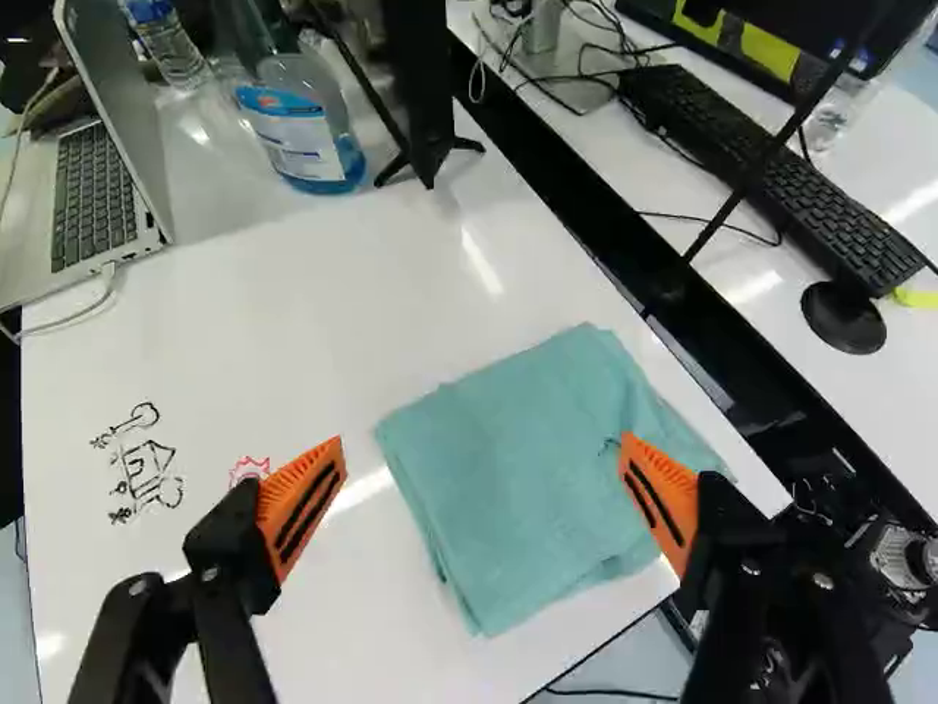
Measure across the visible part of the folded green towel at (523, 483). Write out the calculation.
Physical span ≈ 25.0 cm
Opposite edges: (421, 532), (677, 411)
Span in pixels = √((677 − 421)² + (532 − 411)²) = 283 px
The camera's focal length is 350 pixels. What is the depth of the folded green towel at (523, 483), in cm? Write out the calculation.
Distance = focal length × physical span / span in pixels = 350 × 25.0 / 283 = 30.9 cm
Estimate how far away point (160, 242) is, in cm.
39.8
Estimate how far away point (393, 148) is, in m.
0.476
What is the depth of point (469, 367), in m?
0.348
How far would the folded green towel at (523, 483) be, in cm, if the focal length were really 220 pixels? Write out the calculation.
Distance = focal length × physical span / span in pixels = 220 × 25.0 / 283 = 19.4 cm
